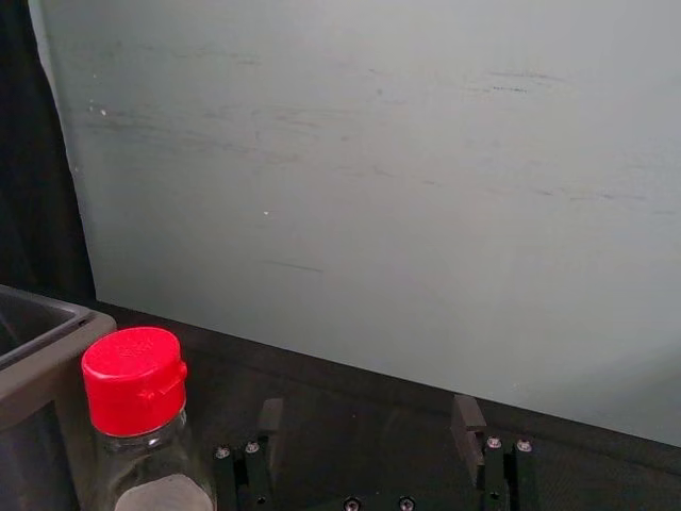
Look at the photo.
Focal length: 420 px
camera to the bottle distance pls 12.3 cm
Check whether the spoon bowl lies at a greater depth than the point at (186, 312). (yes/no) I don't see the spoon bowl anywhere in the frame.
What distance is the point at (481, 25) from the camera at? 53.0 cm
